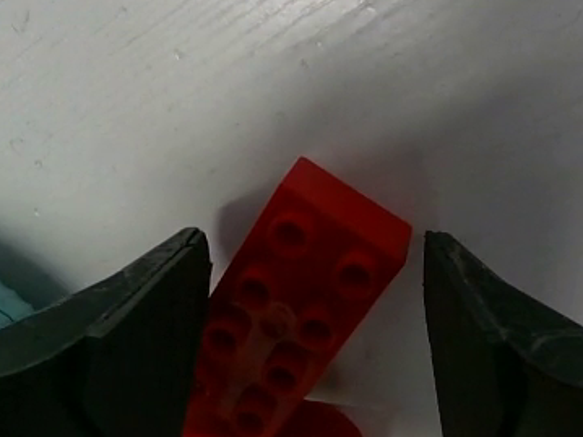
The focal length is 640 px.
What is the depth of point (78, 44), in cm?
15.1
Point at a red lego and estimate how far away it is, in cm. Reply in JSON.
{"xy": [322, 252], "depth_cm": 13.3}
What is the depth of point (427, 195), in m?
0.15
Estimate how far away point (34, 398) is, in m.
0.07
